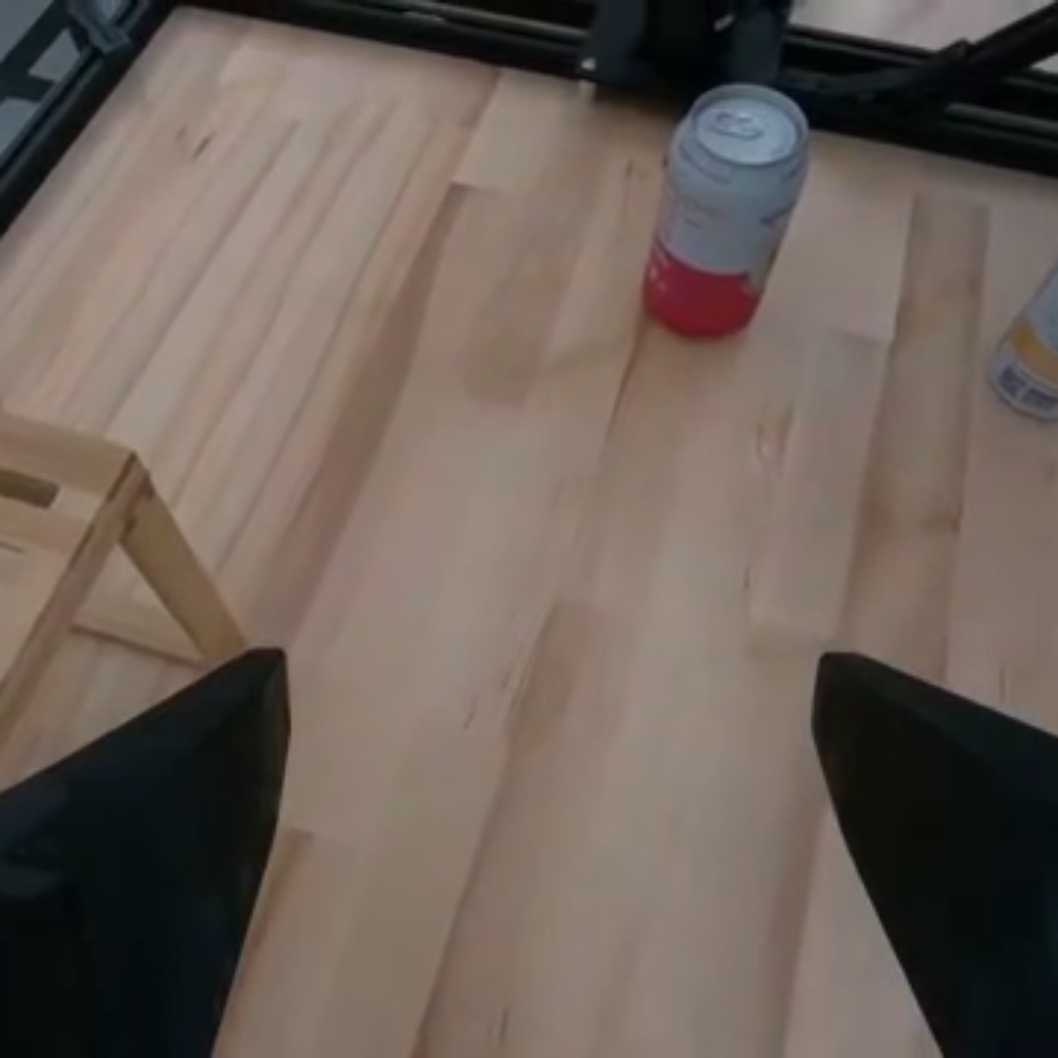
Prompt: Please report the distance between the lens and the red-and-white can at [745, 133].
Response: Maybe 441 mm.

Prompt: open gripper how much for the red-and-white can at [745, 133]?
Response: Probably around 60 mm.

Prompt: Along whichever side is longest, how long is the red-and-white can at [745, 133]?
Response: Roughly 126 mm at its longest.

